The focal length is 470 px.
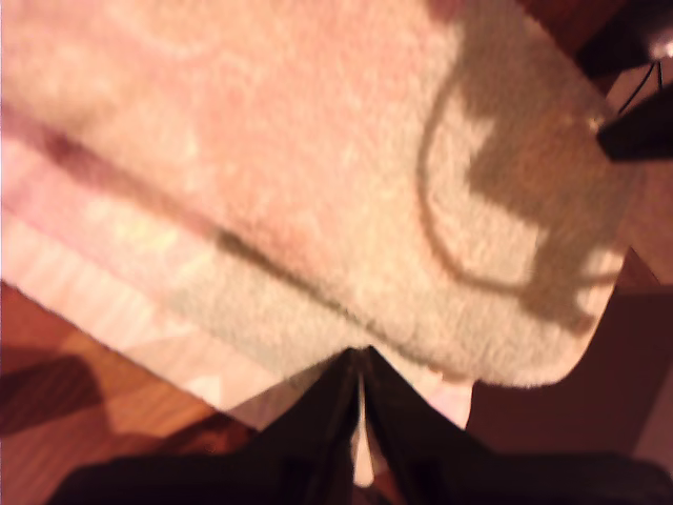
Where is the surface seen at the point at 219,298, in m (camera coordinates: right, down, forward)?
(-0.033, 0.009, 0.120)

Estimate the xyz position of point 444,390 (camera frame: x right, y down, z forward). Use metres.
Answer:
(0.028, 0.038, 0.140)

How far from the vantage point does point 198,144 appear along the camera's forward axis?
119mm

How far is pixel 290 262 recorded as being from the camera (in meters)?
0.13

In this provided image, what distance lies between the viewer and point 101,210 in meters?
0.11

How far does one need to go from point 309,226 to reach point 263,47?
48mm

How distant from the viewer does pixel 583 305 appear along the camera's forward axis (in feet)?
0.51

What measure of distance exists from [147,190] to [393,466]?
82 millimetres

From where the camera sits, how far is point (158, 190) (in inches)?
4.52

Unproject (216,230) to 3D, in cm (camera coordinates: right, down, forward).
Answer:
(-3.3, -0.8, 12.0)

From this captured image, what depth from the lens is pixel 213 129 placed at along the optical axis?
120 mm

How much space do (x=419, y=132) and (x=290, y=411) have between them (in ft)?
0.29

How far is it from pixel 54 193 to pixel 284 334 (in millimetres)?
63

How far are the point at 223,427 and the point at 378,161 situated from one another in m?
0.08

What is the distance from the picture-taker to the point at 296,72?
0.422 feet

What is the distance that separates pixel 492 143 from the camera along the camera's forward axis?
0.15 meters

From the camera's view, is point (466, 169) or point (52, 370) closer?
point (52, 370)

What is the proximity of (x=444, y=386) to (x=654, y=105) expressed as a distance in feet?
0.30

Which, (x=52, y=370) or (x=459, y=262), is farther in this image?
(x=459, y=262)

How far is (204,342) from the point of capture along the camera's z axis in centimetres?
11.9
